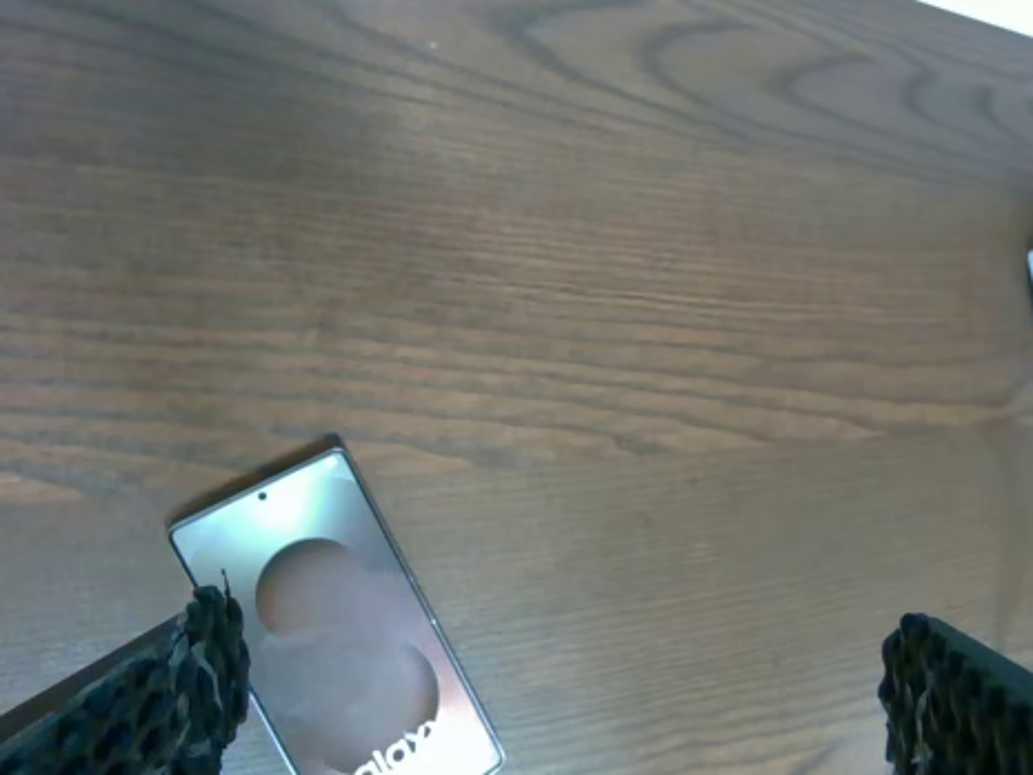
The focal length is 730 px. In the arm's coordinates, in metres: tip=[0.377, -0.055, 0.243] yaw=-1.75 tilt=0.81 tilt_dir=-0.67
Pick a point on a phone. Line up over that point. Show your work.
Phone: at (363, 696)
Going straight down, the gripper lands at: (322, 594)
Gap right in the image ≈ 0.021 m
Gap up in the image ≈ -0.042 m
Image right, in the arm's axes = (cos(yaw), sin(yaw)) = (cos(-1.75), sin(-1.75)) = (-0.178, -0.984)
Image up, in the arm's axes = (-sin(yaw), cos(yaw)) = (0.984, -0.178)
Move = gap right · image right + gap up · image up = 0.021 · (-0.178, -0.984) + (-0.042) · (0.984, -0.178) = (-0.045, -0.013) m
New position = tip + move = (0.377, -0.055) + (-0.045, -0.013) = (0.332, -0.068) m
Length of the move = √((-0.045)² + (-0.013)²) = 0.047 m
Lined up already (within 0.02 m)? 0.047 ≥ 0.02, so no
